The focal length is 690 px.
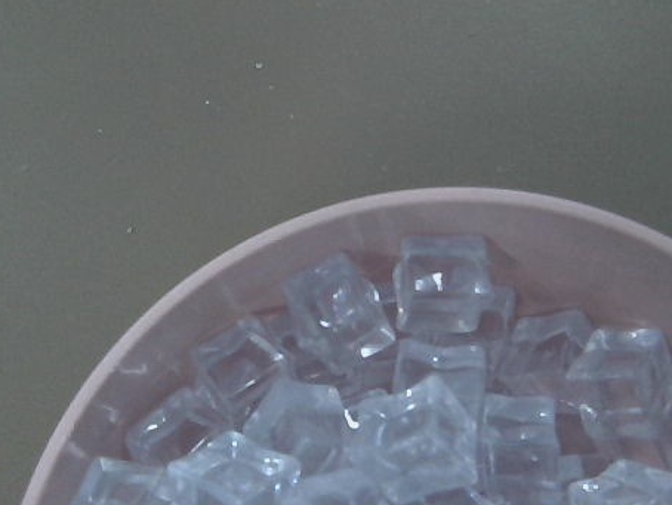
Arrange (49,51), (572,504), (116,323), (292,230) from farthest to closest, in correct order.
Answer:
(49,51)
(116,323)
(572,504)
(292,230)

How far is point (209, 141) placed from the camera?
0.267 meters

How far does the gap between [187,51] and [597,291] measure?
0.180 meters

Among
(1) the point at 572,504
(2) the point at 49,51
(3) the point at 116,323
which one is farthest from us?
(2) the point at 49,51

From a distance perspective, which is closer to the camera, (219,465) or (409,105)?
(219,465)

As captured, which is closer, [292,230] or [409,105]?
[292,230]

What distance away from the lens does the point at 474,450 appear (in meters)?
0.174

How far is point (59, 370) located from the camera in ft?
0.817

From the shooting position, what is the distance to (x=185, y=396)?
178 mm

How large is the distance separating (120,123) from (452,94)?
0.422 ft

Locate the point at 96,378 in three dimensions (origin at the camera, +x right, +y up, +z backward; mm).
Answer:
(-53, -28, -153)

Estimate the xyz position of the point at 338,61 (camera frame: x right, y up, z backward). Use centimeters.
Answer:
(0.1, 7.4, -27.3)

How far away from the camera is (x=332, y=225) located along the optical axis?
0.531 feet

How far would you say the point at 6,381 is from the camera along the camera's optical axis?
24.9cm

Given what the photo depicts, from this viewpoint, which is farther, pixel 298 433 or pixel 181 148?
pixel 181 148

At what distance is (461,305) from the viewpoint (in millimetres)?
190

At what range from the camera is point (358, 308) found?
0.607 feet

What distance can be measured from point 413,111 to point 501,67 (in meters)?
0.039

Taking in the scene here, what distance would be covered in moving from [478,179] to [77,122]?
0.156 metres

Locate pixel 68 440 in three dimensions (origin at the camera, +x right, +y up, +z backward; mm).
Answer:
(-59, -42, -151)

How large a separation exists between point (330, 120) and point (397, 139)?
0.027 metres

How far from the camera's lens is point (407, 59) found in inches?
10.71

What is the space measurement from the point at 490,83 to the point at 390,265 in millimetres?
114
